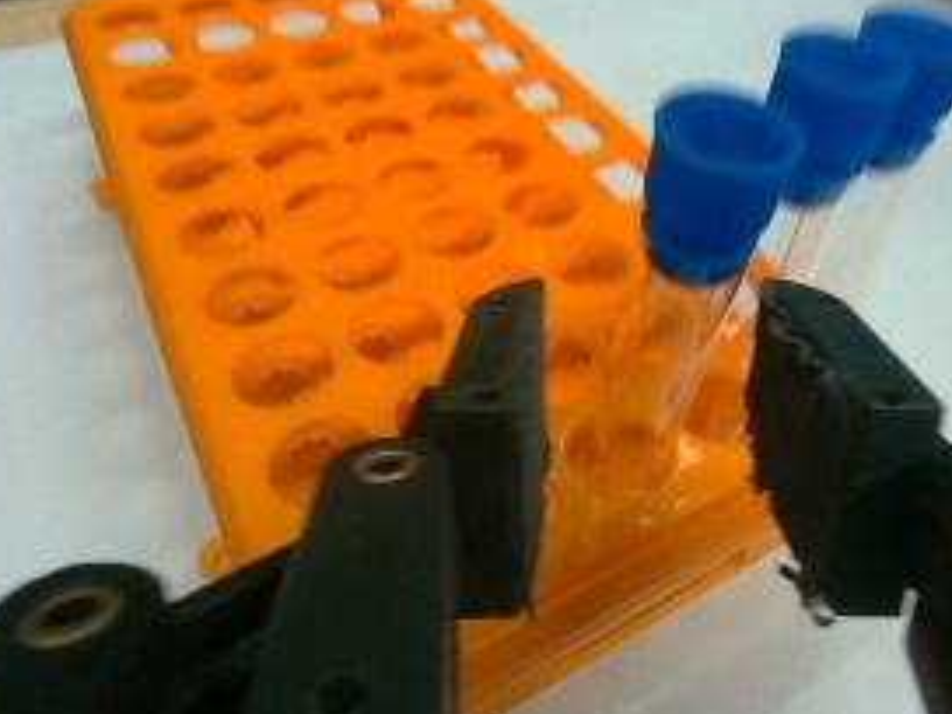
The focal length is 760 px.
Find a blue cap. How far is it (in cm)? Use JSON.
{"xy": [726, 141], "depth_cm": 8.4}
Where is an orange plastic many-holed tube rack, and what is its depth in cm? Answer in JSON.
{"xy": [365, 162], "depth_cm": 18.7}
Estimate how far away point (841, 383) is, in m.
0.076
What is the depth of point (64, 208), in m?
0.239
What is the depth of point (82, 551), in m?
0.164
